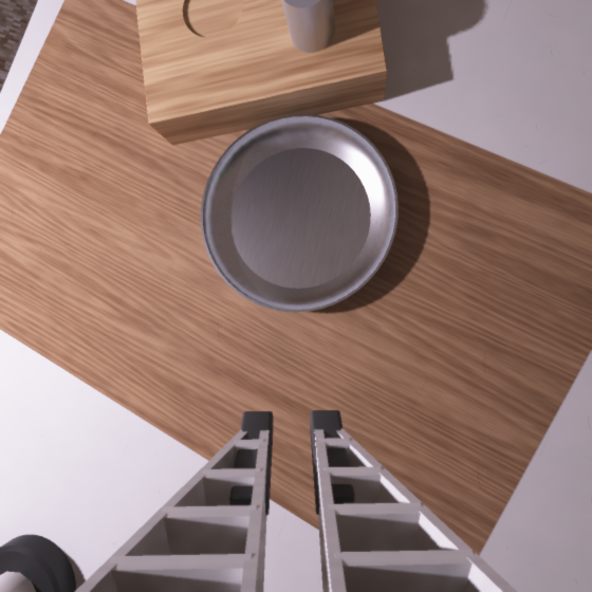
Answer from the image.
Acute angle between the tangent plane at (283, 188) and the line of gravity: 90°
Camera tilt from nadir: 10°
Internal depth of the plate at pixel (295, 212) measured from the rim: 18 mm
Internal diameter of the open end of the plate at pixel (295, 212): 156 mm
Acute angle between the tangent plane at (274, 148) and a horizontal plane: 23°
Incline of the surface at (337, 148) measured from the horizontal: 26°
